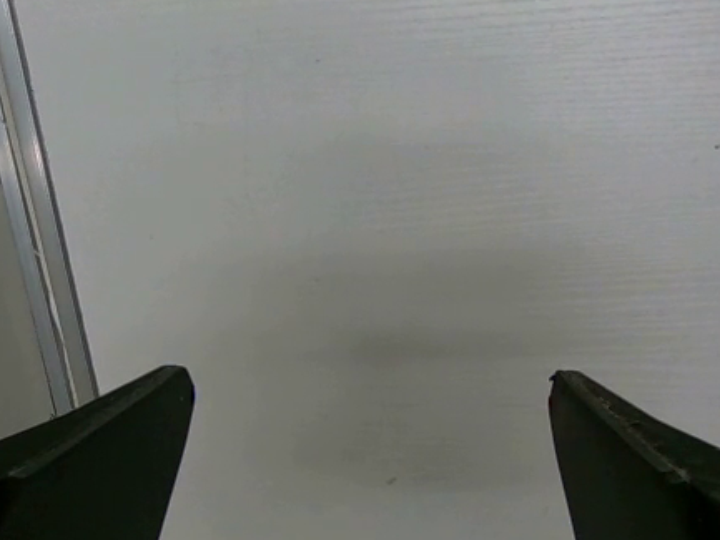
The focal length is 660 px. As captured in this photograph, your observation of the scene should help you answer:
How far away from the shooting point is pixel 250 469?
0.349 m

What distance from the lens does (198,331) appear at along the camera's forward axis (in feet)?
1.092

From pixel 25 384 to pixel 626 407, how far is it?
14.25 inches

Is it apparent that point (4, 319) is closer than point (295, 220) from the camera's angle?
No

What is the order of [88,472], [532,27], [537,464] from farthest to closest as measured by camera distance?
[537,464] > [532,27] > [88,472]

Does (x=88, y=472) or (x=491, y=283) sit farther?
(x=491, y=283)

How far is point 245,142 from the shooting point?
303mm

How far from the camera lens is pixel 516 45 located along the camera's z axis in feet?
0.890

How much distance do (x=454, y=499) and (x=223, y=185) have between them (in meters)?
0.196

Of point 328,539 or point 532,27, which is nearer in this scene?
point 532,27

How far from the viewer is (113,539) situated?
0.365ft

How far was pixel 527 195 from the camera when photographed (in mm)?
286

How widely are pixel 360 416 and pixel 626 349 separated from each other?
0.133m

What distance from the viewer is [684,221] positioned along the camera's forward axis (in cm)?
27.6

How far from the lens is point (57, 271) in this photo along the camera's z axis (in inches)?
13.59

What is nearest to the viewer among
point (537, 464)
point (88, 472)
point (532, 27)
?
point (88, 472)

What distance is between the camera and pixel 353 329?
12.48 inches

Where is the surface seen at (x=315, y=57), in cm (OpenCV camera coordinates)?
(-1.9, -9.1, 28.8)

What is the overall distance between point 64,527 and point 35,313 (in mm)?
299

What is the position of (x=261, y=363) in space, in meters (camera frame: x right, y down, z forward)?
(-0.049, 0.047, 0.331)

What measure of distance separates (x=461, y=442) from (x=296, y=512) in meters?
0.101

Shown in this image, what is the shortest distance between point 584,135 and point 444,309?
9.9 centimetres

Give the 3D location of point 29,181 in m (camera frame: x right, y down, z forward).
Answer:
(-0.165, -0.044, 0.335)
